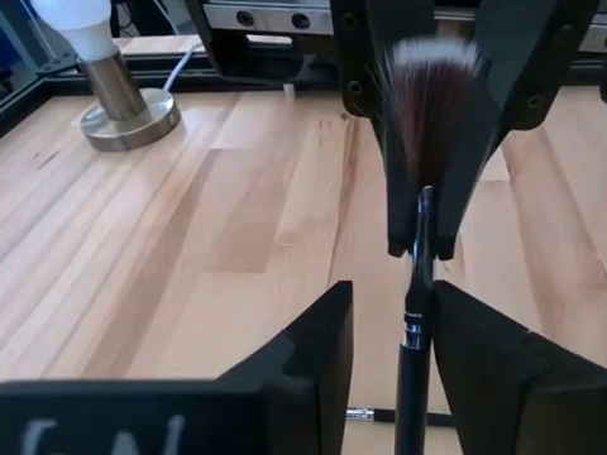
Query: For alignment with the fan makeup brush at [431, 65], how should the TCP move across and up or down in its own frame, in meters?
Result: Right: 0.007 meters and up: 0.059 meters.
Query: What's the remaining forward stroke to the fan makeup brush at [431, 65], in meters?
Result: 0.007 meters.
